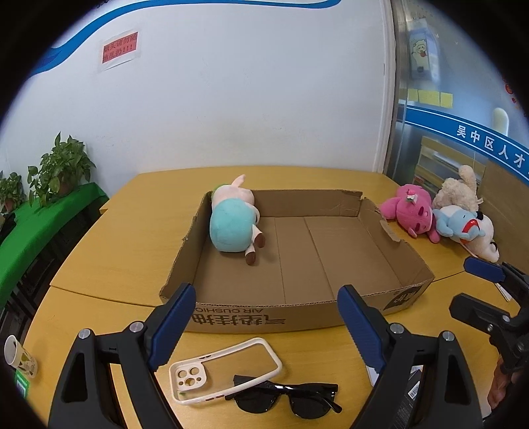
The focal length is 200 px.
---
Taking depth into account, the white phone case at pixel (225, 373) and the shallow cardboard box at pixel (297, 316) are 0.13 m apart.
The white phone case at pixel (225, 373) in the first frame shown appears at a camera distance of 0.22 m.
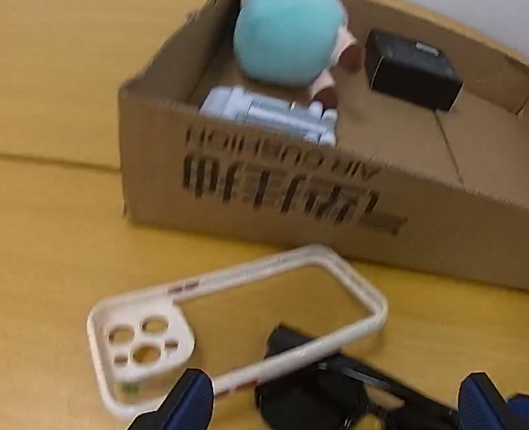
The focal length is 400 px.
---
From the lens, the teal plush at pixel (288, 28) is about 0.30 m away.
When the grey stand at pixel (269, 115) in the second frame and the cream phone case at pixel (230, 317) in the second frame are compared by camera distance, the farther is the grey stand.
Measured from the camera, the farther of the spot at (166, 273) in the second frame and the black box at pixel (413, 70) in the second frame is the black box at pixel (413, 70) in the second frame.
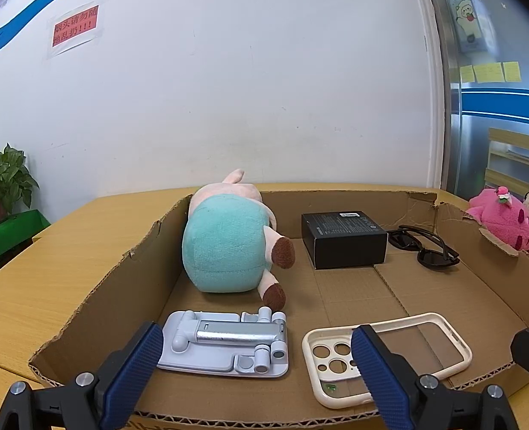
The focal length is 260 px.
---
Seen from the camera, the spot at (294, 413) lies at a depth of 0.14 m.
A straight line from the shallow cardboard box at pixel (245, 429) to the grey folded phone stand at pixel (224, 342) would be 0.11 m long.
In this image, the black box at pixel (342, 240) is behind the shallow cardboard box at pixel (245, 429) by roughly 0.24 m.
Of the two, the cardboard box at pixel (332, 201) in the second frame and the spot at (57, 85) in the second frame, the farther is the spot at (57, 85) in the second frame.
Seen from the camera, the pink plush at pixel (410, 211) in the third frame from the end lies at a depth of 0.48 m.
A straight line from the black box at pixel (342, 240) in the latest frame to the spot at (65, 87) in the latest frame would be 1.07 m long.
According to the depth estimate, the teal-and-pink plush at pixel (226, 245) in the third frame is 0.23 m from the camera.
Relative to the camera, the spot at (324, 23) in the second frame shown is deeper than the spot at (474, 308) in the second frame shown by 0.06 m.
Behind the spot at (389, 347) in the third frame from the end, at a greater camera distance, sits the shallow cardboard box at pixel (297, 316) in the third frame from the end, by 0.19 m.
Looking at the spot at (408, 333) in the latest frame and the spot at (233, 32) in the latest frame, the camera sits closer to the spot at (408, 333) in the latest frame.
